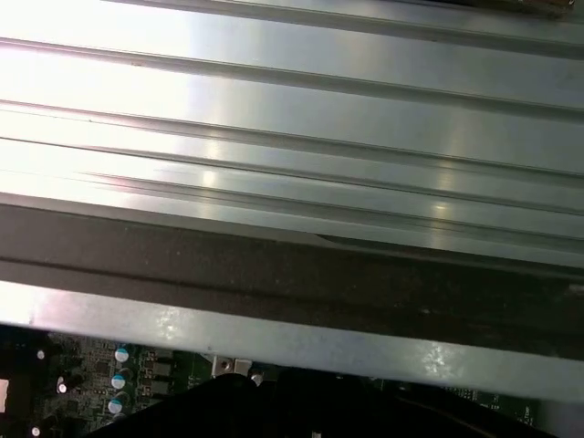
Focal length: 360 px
The distance between the lens and the ribbed table at pixel 292,118 is 231 millimetres.
The vector from the ribbed table at pixel 292,118 to the spot at pixel 257,144 has a length of 28 millimetres.
The nearer to the camera, of the spot at pixel 23,385 and the spot at pixel 16,124, is the spot at pixel 23,385.
From where the picture was taken, the spot at pixel 404,146 is about 230 millimetres away.
